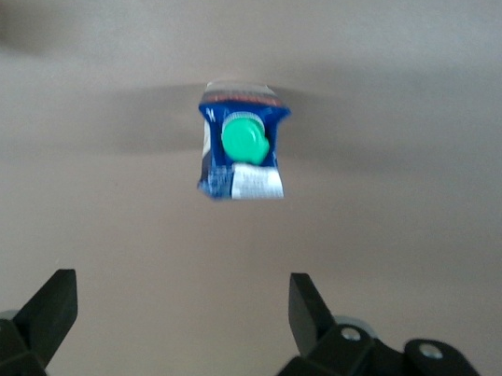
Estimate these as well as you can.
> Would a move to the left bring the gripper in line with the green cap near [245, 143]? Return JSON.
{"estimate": false}
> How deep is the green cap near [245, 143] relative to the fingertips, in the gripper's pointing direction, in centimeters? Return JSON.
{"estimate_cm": 10.3}
